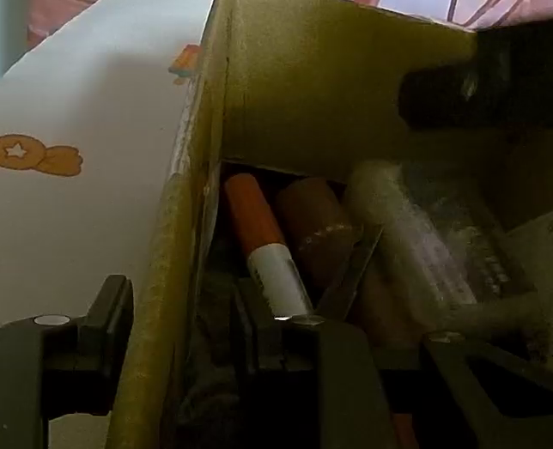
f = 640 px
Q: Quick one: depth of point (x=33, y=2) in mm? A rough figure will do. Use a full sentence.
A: The picture puts point (x=33, y=2) at a depth of 553mm.
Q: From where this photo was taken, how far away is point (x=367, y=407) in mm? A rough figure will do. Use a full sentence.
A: Point (x=367, y=407) is at a depth of 78mm.
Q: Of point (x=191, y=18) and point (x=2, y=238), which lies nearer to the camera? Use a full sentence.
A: In the comparison between point (x=191, y=18) and point (x=2, y=238), the closer to the camera is point (x=2, y=238).
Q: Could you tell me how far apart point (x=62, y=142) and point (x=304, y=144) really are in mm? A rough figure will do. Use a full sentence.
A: From point (x=62, y=142) to point (x=304, y=144) it is 114mm.
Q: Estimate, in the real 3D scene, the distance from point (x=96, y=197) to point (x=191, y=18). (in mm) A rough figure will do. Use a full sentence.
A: distance from point (x=96, y=197) to point (x=191, y=18) is roughly 212mm
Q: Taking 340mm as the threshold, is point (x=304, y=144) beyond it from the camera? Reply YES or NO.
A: NO
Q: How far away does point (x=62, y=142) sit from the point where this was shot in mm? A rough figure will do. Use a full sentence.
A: From the look of it, point (x=62, y=142) is 287mm from the camera.
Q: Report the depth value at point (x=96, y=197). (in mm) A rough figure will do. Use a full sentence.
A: The depth of point (x=96, y=197) is 265mm.
